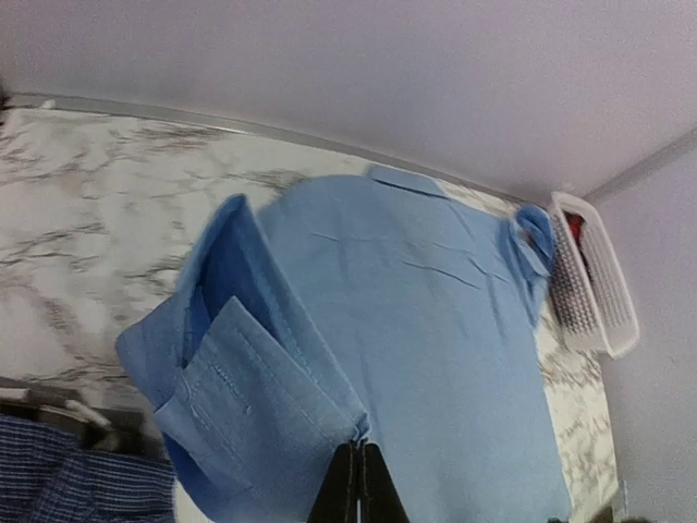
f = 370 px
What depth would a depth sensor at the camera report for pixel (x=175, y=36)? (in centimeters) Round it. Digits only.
33
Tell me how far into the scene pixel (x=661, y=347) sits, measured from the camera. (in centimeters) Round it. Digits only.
63
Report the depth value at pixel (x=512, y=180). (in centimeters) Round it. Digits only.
72
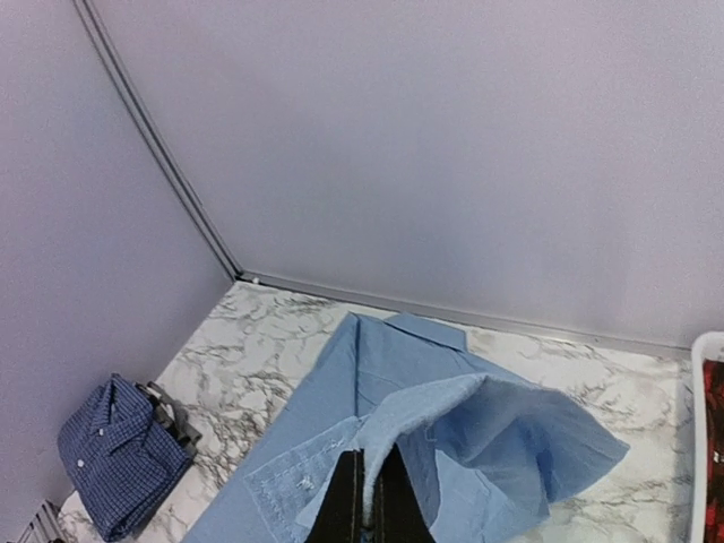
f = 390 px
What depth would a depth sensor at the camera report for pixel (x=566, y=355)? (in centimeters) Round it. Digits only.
50
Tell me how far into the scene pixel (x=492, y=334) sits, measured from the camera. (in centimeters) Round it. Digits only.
58
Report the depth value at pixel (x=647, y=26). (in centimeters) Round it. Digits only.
23
